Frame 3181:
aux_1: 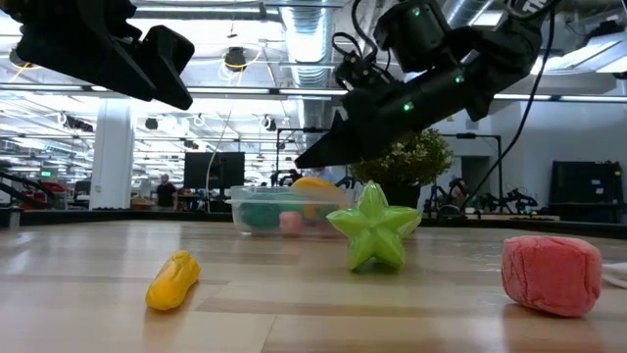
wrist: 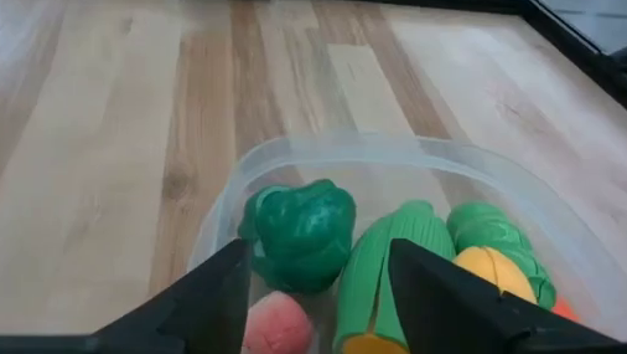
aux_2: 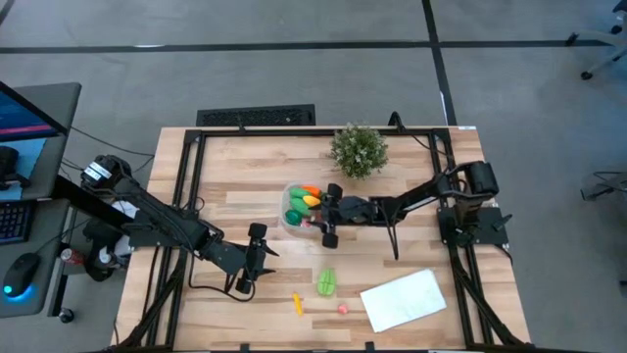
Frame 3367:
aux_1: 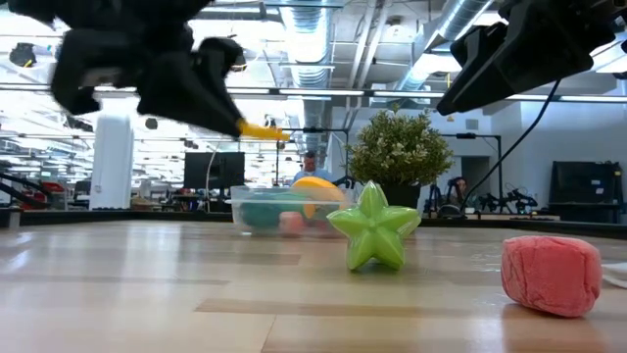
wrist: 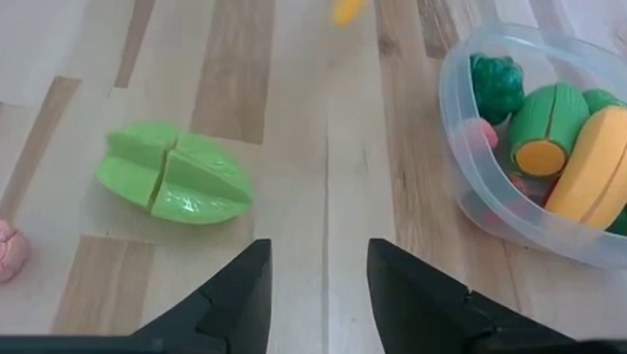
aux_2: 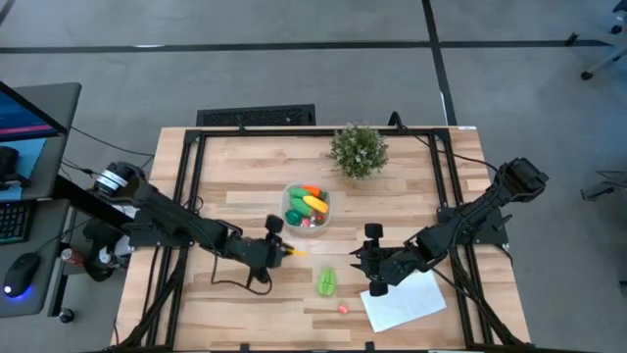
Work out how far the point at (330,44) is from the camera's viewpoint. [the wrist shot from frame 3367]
About 32.2 cm.
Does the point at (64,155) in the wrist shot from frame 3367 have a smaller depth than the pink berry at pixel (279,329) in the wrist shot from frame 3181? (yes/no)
No.
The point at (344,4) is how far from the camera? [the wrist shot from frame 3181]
About 45.4 cm.
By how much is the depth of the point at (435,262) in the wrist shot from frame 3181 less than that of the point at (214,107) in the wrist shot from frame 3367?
17.0 cm.
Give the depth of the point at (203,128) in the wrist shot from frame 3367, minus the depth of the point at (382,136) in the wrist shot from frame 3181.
-4.5 cm.
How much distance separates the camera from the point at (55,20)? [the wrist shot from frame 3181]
About 32.9 cm.
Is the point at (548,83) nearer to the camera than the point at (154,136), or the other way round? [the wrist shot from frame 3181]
The point at (154,136).
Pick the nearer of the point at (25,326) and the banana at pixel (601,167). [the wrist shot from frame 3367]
The point at (25,326).
